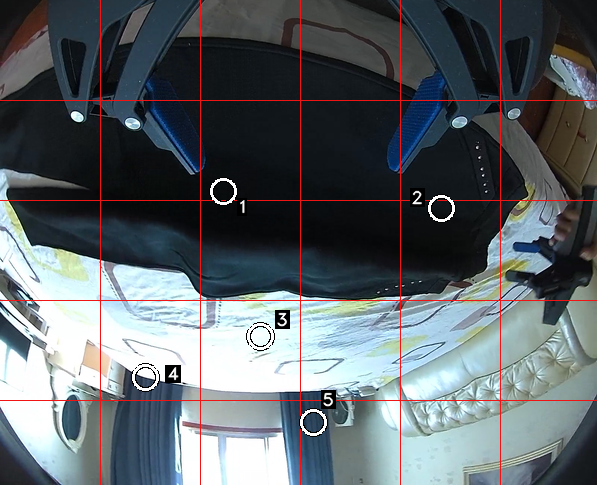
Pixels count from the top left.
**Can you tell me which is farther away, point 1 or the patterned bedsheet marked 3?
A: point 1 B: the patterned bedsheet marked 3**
B: the patterned bedsheet marked 3

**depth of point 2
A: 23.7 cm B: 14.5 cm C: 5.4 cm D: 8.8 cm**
A: 23.7 cm

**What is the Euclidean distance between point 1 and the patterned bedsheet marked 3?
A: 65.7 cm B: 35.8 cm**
B: 35.8 cm

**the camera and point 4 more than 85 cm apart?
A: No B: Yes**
B: Yes

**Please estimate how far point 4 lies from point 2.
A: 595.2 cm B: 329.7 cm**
B: 329.7 cm

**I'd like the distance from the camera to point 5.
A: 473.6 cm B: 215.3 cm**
B: 215.3 cm

